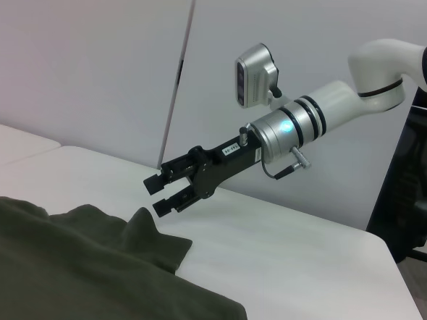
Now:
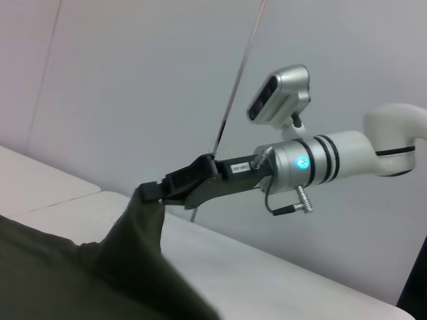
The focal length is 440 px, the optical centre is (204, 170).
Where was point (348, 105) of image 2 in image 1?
[307, 32]
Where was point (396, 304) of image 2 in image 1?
[366, 229]
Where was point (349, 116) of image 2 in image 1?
[310, 44]
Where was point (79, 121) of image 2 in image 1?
[28, 75]
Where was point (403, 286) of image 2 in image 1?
[372, 211]
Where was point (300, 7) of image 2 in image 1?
out of view
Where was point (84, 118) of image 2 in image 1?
[33, 70]
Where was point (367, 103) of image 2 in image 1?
[326, 29]
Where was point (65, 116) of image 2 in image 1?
[13, 71]
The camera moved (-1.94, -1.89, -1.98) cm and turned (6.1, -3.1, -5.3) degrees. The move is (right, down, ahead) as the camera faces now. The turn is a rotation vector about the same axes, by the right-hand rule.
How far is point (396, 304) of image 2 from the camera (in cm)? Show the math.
Same point in image 1: (366, 229)
Lens distortion: small
Without the rotation = (366, 229) rotated by (-6.1, 3.1, 5.3) degrees = (389, 296)
Parallax in y = 296 - 304 = -8 px, too small to triangulate
Depth: about 78.7 cm
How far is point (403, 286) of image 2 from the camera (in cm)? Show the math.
Same point in image 1: (372, 211)
Lens distortion: small
Without the rotation = (372, 211) rotated by (-6.1, 3.1, 5.3) degrees = (396, 278)
Parallax in y = 278 - 286 = -8 px, too small to triangulate
Depth: about 78.0 cm
